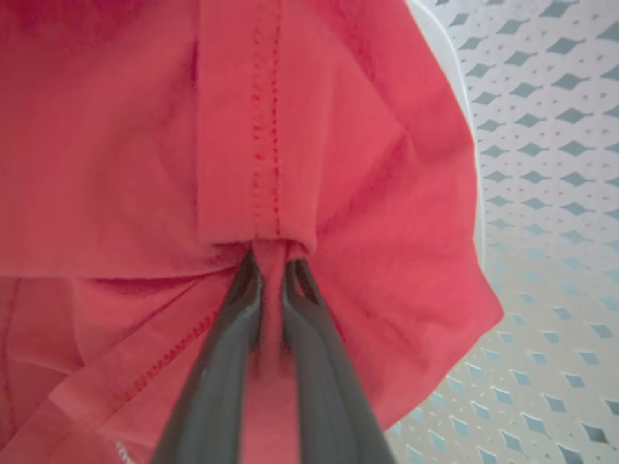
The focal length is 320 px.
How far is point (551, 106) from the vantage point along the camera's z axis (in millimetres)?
125

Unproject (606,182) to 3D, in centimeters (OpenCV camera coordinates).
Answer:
(10.6, -1.8, 12.0)

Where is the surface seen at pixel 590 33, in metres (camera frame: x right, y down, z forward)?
(0.090, -0.064, 0.107)

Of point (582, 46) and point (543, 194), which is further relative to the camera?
point (543, 194)

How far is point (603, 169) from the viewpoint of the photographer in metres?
0.119

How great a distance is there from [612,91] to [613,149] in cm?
1.9

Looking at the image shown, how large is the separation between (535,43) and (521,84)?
0.047ft

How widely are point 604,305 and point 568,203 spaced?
0.136 ft

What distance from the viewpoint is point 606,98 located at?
4.38 inches

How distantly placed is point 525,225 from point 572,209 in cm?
1.9

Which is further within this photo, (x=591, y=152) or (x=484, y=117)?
(x=484, y=117)

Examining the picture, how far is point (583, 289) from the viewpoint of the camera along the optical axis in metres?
0.132

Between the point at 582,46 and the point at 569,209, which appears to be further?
the point at 569,209

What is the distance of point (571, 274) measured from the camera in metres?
0.135

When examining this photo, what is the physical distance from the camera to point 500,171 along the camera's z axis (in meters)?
0.148

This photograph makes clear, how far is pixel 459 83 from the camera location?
14.8 centimetres

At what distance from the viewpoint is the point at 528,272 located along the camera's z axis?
14.9 centimetres
